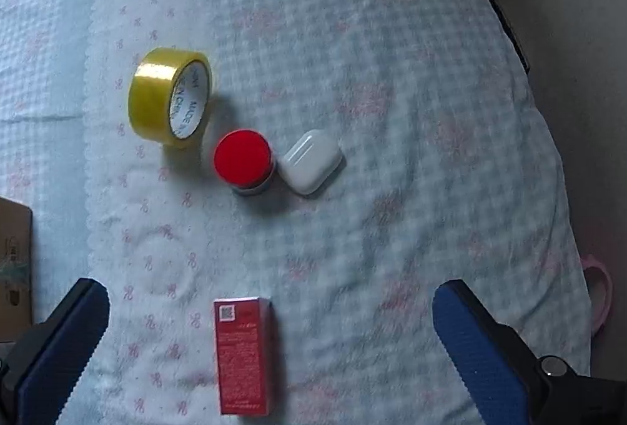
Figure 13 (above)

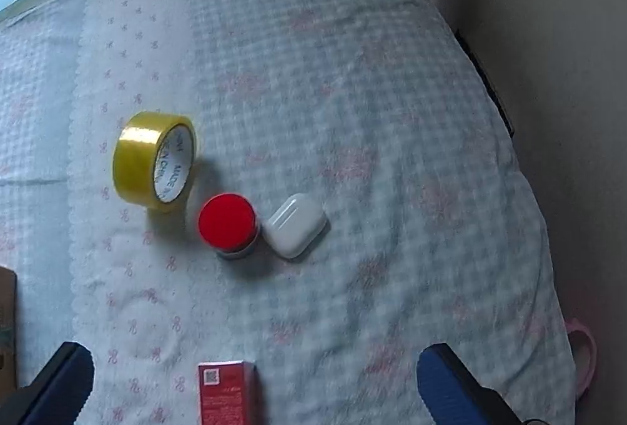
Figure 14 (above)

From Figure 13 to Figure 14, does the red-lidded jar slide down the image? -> yes
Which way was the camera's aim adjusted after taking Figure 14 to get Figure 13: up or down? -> down
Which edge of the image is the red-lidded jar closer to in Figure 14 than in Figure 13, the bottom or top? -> bottom
